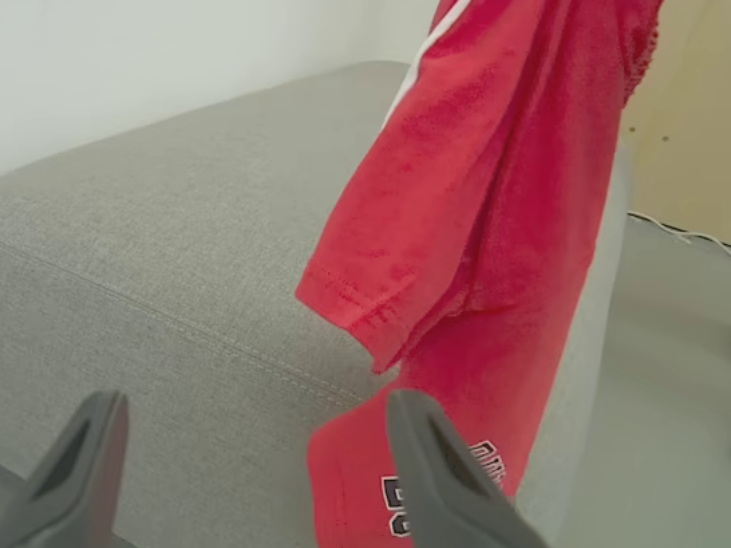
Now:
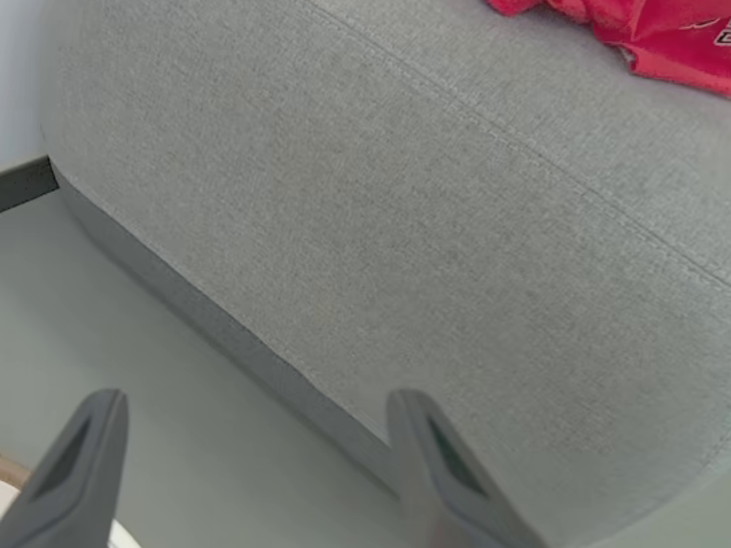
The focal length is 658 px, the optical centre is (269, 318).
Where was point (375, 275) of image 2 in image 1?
[200, 483]
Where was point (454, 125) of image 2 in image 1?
[221, 361]
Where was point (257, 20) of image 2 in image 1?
[67, 305]
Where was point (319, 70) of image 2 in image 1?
[118, 335]
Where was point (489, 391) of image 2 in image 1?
out of view
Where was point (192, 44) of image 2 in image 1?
[24, 328]
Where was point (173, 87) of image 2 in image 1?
[18, 361]
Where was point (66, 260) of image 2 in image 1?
out of view
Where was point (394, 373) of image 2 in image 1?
out of view
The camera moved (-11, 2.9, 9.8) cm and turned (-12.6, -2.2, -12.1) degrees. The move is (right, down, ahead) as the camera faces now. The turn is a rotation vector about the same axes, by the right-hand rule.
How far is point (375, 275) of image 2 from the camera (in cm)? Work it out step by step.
In image 1: (200, 483)
Lens distortion: small
With the camera's turn undone = (200, 483) rotated by (12.6, 2.2, 12.1) degrees = (210, 321)
Disparity in x = 210 - 375 = -165 px
Pixels from centre = 210 - 269 = -59 px
Depth = (focal length * move right - pixels from centre * move ahead) / disparity = (658 * (-11) - (-59) * 9.8) / (-165) = (-7238 - (-578.2)) / (-165) = -6659.8 / (-165) = 40.4 cm
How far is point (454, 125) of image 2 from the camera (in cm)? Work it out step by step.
In image 1: (221, 361)
Lens distortion: small
With the camera's turn undone = (221, 361) rotated by (12.6, 2.2, 12.1) degrees = (253, 208)
Disparity in x = 253 - 454 = -201 px
Pixels from centre = 253 - 269 = -16 px
Depth = (focal length * move right - pixels from centre * move ahead) / disparity = (658 * (-11) - (-16) * 9.8) / (-201) = (-7238 - (-156.8)) / (-201) = -7081.2 / (-201) = 35.2 cm
